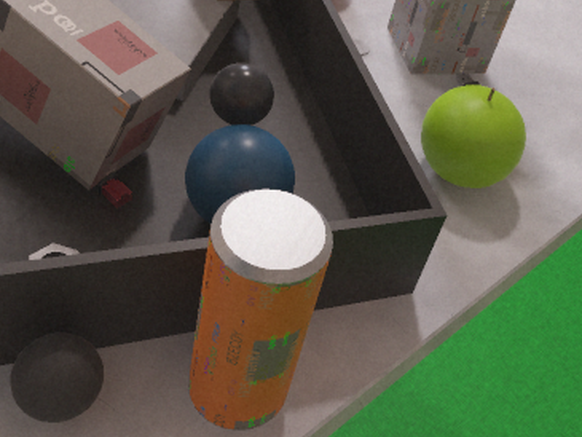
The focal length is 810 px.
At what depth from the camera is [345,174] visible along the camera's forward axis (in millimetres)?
567

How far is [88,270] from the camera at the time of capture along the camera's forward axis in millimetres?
399

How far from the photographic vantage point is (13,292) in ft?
1.30

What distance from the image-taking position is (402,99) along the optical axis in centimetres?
63.9

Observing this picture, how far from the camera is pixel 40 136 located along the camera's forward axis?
50.2 cm

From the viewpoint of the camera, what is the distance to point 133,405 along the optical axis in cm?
43.3

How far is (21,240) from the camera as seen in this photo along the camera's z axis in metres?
0.49

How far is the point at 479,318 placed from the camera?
5.213 ft

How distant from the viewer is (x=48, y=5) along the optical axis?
47.4cm
